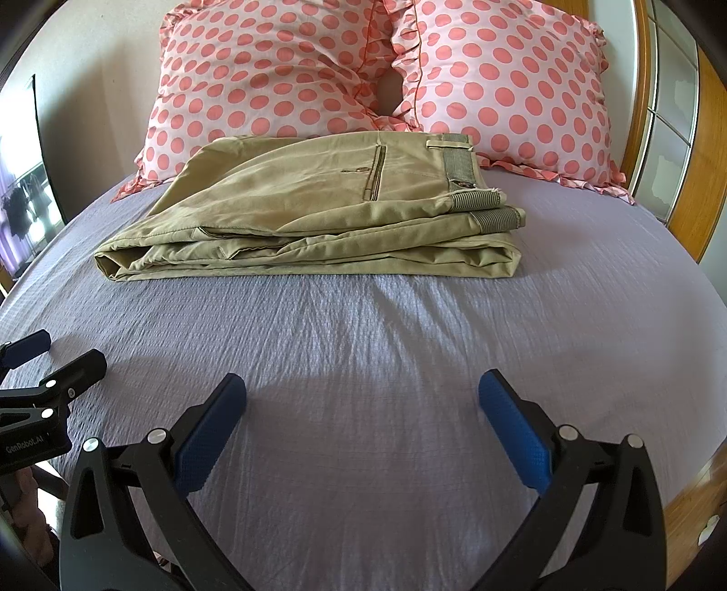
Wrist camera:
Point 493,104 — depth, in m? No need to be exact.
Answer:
0.28 m
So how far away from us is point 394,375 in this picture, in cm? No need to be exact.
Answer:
12 cm
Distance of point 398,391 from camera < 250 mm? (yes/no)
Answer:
yes
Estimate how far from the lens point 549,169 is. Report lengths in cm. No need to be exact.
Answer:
32 cm
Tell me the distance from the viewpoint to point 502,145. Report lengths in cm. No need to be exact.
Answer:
31 cm
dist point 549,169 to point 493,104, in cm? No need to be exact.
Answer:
13 cm
